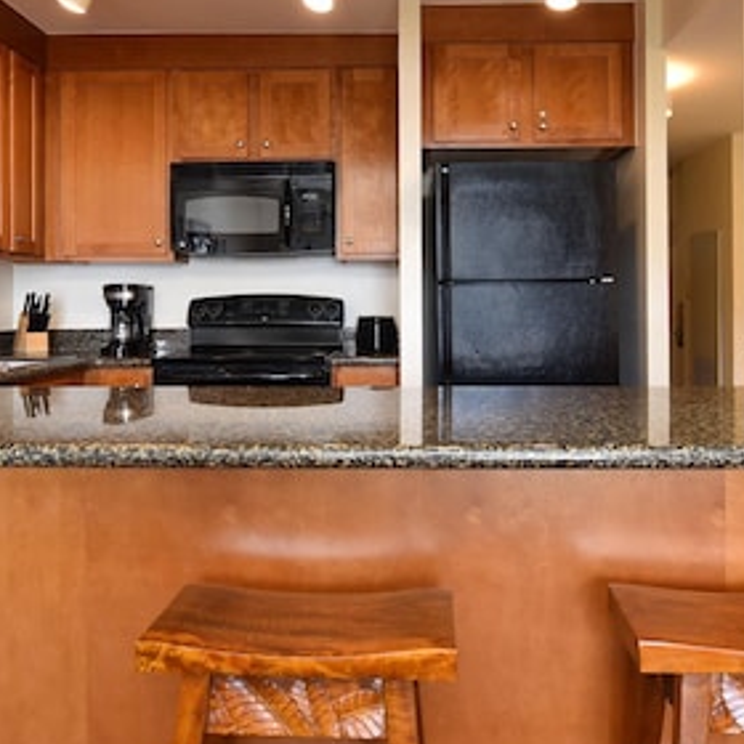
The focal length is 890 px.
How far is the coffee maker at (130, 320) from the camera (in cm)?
406.6
